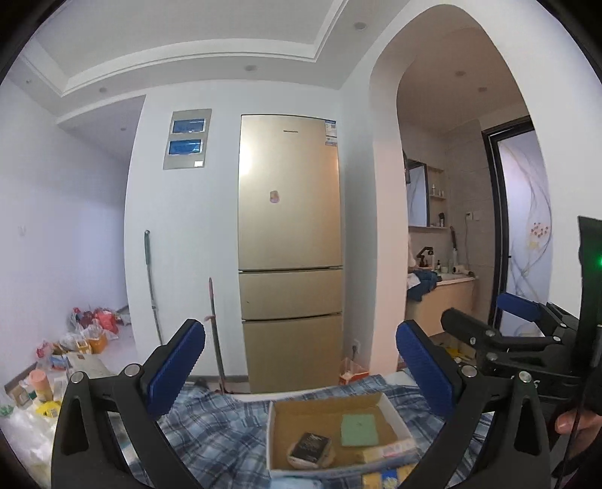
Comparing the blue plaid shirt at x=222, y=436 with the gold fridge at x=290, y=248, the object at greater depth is the gold fridge.
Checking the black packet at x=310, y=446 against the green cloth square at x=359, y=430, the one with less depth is the black packet.
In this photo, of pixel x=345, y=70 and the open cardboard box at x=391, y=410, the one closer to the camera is the open cardboard box at x=391, y=410.
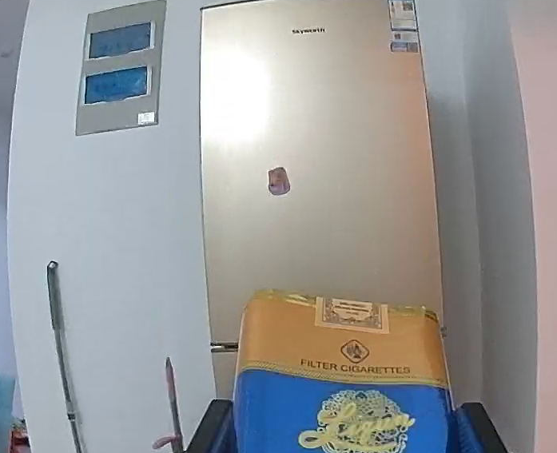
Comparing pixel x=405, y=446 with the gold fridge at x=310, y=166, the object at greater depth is the gold fridge at x=310, y=166.
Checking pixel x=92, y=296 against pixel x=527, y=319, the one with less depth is pixel x=527, y=319.
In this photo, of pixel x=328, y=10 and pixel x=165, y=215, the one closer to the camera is pixel x=328, y=10.
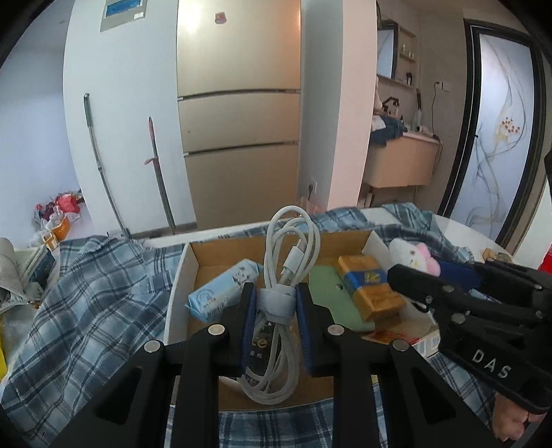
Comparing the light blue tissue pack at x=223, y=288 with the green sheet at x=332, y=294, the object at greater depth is the green sheet.
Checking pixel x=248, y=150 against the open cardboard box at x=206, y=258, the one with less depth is the open cardboard box at x=206, y=258.
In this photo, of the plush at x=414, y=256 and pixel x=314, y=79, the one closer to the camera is the plush at x=414, y=256.
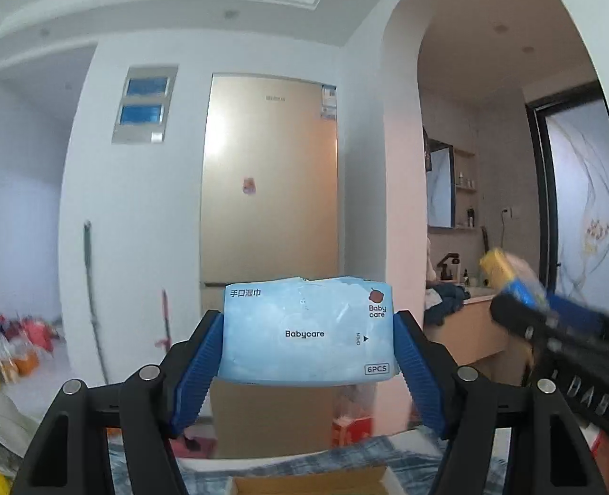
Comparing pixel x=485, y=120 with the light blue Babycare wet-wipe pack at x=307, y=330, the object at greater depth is pixel x=485, y=120.
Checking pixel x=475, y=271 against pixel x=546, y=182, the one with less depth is pixel x=546, y=182.
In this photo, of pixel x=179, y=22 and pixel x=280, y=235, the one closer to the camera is pixel x=280, y=235.
